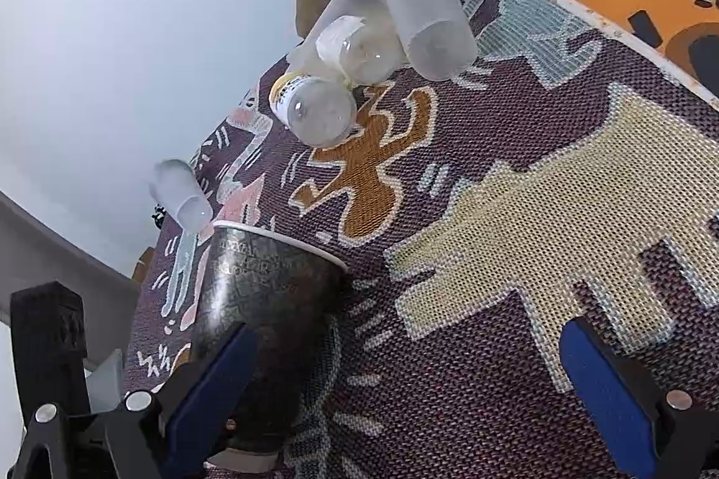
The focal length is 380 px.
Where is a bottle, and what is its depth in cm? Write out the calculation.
Position in the image: (312, 106)
Edges: (301, 142), (320, 77)
Span in pixels = √((320 − 301)² + (142 − 77)²) = 68 px
Actual span ≈ 6.2 cm
Depth = focal length × actual span / span in pixels = 380 × 6.2 / 68 = 34.6 cm
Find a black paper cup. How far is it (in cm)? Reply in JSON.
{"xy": [274, 283], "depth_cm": 18.4}
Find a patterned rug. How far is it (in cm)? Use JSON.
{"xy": [512, 199], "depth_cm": 19.7}
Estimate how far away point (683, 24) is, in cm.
18.6
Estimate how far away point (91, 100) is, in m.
1.540
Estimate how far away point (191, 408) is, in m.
0.071
